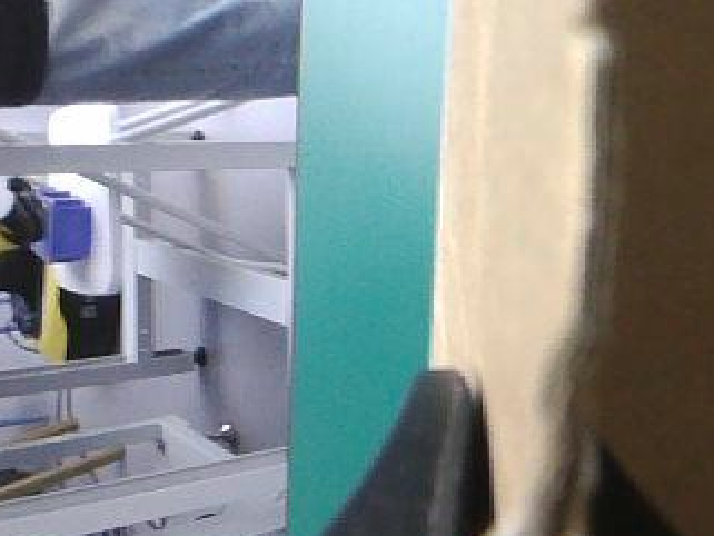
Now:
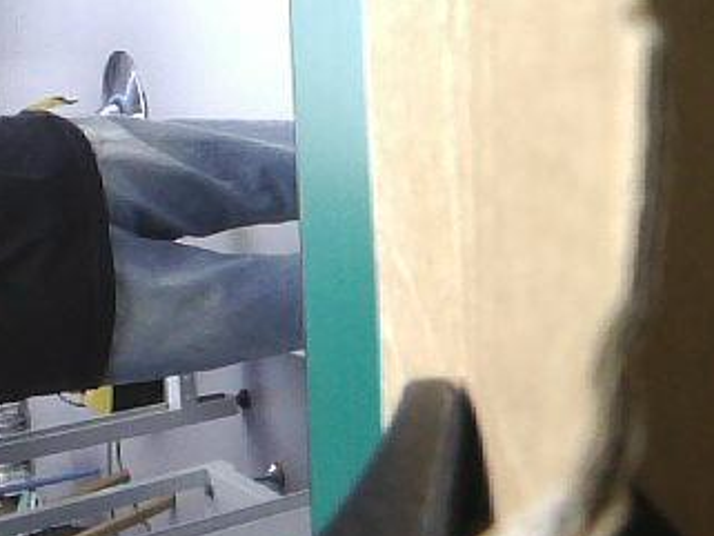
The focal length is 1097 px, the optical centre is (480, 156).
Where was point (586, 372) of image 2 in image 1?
moved
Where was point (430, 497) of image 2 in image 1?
on the gripper
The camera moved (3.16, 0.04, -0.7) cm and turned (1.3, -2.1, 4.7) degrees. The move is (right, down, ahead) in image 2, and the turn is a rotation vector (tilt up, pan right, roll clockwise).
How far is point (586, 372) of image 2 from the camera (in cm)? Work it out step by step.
Match in image 1: it moved, so can't triangulate
Estimated depth ≈ 10.6 cm
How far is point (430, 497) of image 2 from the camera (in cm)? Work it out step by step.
Match in image 1: it moves with the camera, so can't triangulate
Estimated depth ≈ 8.8 cm
